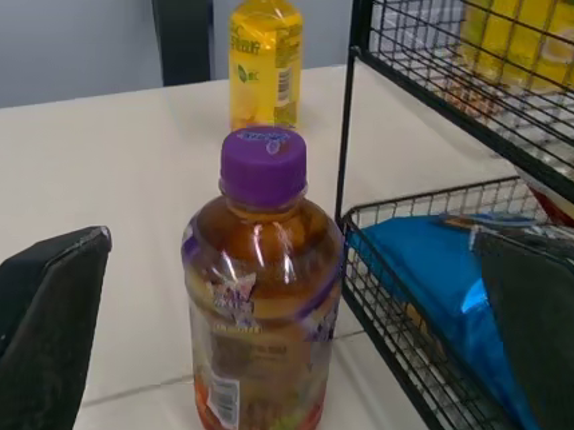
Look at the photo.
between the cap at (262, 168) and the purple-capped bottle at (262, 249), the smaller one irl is the cap.
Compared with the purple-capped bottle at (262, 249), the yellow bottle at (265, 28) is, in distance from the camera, farther.
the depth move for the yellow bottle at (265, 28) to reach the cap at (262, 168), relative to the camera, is closer
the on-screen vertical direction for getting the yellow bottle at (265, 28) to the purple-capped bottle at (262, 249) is down
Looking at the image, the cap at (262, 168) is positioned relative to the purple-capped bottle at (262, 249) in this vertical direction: up.
